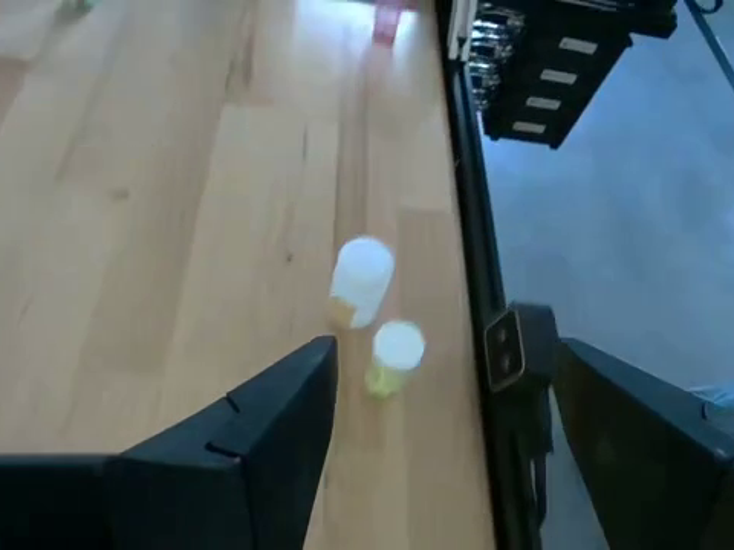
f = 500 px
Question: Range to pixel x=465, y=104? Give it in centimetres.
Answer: 45.2 cm

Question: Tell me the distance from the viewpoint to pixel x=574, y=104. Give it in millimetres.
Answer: 628 mm

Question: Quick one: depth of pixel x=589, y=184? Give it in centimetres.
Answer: 157.2 cm

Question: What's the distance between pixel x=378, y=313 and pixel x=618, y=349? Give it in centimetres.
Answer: 116.5 cm

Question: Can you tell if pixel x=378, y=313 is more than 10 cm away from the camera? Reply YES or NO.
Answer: YES

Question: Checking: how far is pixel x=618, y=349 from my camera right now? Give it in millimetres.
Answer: 1275 mm

